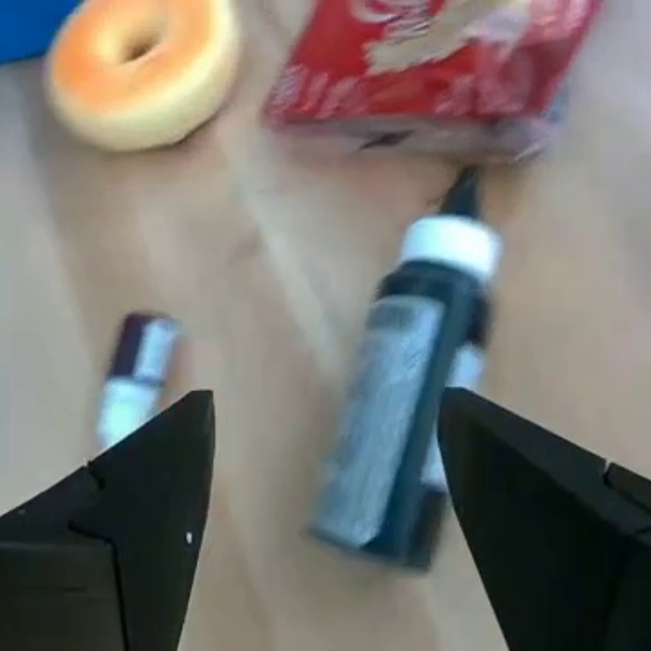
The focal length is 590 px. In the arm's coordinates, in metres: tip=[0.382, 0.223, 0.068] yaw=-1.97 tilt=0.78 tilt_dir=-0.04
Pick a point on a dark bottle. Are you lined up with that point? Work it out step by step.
Dark bottle: pixel (404, 425)
Where the gripper would land if lowered straight down: (381, 457)
Gap right in the image ≈ 0.005 m
Gap up in the image ≈ 0.008 m
Image right, in the arm's axes = (cos(yaw), sin(yaw)) = (cos(-1.97), sin(-1.97)) = (-0.389, -0.921)
Image up, in the arm's axes = (-sin(yaw), cos(yaw)) = (0.921, -0.389)
Move = gap right × image right + gap up × image up = 0.005 × (-0.389, -0.921) + 0.008 × (0.921, -0.389) = (0.005, -0.008) m
New position = tip + move = (0.382, 0.223) + (0.005, -0.008) = (0.387, 0.215) m
Length of the move = √(0.005² + (-0.008)²) = 0.009 m
Lined up (within 0.02 m)? 0.009 < 0.02, so yes
